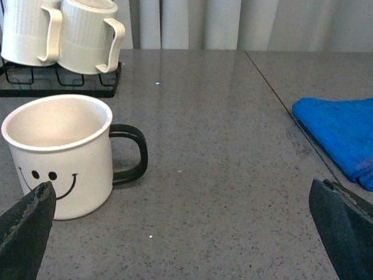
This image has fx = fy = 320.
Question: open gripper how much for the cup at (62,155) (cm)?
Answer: approximately 11.0 centimetres

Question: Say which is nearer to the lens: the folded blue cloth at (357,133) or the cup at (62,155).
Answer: the cup

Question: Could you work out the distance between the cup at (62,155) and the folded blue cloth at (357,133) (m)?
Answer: approximately 0.348 metres

